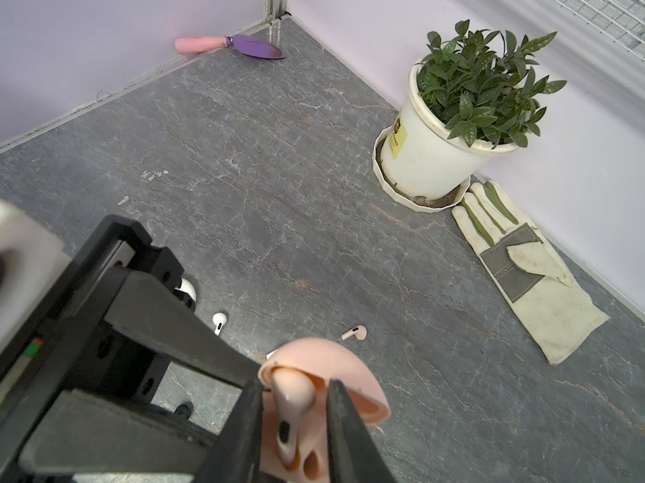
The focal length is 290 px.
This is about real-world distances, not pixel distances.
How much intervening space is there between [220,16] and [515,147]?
566mm

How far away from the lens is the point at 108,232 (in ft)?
0.380

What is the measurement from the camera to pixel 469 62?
0.344 meters

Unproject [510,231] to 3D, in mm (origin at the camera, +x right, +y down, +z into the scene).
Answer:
(293, -16, 493)

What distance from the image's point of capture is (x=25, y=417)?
8.1 cm

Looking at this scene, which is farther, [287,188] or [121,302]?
[287,188]

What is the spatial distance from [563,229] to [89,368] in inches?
25.56

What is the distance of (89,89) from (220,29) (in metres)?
0.277

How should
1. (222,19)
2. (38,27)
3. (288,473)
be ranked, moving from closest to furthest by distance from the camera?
(288,473)
(38,27)
(222,19)

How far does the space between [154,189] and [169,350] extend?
365 mm

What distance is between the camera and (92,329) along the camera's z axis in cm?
9.4

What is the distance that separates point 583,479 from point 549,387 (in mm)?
92

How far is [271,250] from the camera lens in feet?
1.318

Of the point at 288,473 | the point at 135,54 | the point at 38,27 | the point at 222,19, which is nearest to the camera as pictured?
the point at 288,473

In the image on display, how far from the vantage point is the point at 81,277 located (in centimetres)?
10.7

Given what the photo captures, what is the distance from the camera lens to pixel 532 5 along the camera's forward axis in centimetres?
39.8

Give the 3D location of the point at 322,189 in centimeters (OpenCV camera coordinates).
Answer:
(-0.2, -7.7, 45.8)

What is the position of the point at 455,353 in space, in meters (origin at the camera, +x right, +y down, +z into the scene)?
(0.173, 0.138, 0.408)

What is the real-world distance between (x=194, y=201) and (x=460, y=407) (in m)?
0.430

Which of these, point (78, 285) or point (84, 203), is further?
point (84, 203)

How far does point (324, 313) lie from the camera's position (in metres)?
0.386

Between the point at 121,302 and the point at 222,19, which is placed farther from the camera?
the point at 222,19

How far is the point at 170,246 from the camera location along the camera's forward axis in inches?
14.57
